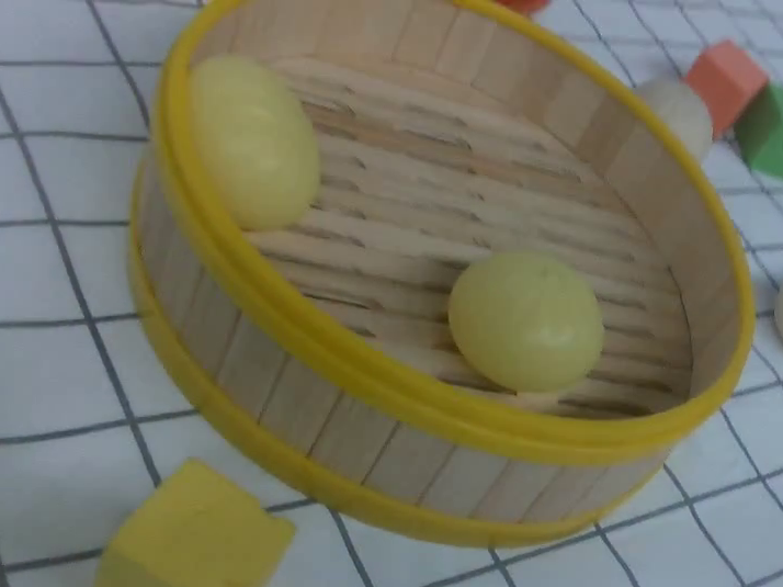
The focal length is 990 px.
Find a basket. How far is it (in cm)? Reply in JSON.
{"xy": [315, 407], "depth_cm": 28.6}
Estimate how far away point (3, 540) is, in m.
0.260
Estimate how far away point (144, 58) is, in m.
0.385
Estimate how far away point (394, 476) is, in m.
0.300
